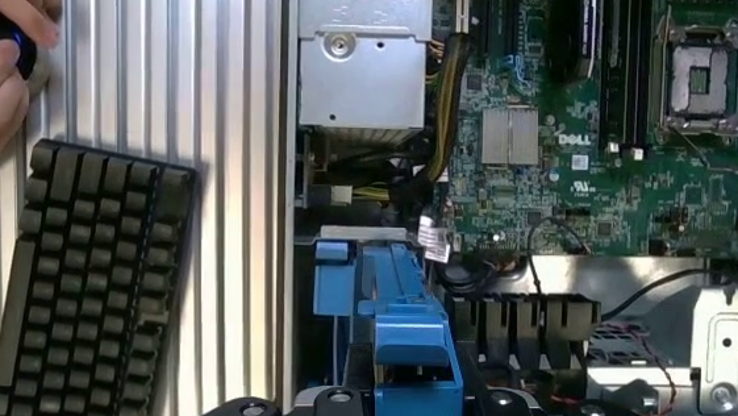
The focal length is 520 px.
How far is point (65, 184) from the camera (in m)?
0.389
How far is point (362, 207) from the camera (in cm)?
34.3
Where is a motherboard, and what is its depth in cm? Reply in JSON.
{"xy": [622, 8], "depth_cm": 39.5}
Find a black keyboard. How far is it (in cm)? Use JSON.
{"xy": [99, 249], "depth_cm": 39.0}
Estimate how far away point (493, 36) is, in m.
0.408
